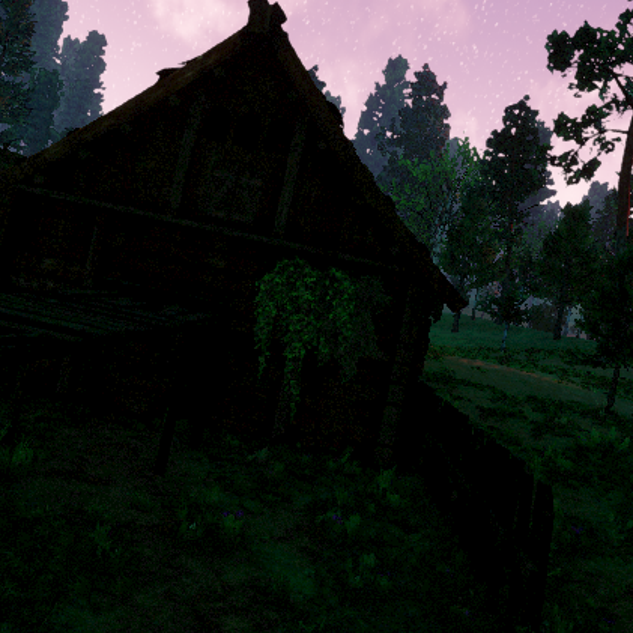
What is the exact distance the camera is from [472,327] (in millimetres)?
50373

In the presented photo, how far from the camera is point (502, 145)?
48403 mm

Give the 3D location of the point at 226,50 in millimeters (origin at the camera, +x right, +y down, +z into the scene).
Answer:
(-1655, -4976, 8688)

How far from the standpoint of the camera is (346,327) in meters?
8.92

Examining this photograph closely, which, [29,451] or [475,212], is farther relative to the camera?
[475,212]

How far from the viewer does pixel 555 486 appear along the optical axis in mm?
8204

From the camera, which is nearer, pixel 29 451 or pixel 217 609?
pixel 217 609

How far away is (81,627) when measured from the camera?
10.8ft

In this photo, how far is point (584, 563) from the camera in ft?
18.5

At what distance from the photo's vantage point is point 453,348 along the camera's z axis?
3719cm

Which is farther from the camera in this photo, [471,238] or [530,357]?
[471,238]

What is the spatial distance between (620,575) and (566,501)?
2.30 m

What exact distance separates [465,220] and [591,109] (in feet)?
52.3

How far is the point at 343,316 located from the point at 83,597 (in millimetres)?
6002

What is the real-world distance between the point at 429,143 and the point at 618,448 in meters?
74.0

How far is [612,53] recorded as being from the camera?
31082 mm

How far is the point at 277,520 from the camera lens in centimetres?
582

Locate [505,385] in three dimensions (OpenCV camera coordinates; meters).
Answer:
(7.63, 2.69, 19.03)

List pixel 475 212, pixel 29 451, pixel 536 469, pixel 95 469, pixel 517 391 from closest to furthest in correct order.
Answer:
pixel 29 451
pixel 95 469
pixel 536 469
pixel 517 391
pixel 475 212

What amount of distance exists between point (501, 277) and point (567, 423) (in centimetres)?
3471

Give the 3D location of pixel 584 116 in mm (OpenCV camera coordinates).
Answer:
(19246, -14378, 32039)

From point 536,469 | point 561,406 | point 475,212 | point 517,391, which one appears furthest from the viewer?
point 475,212

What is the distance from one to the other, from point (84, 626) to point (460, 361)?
20363mm
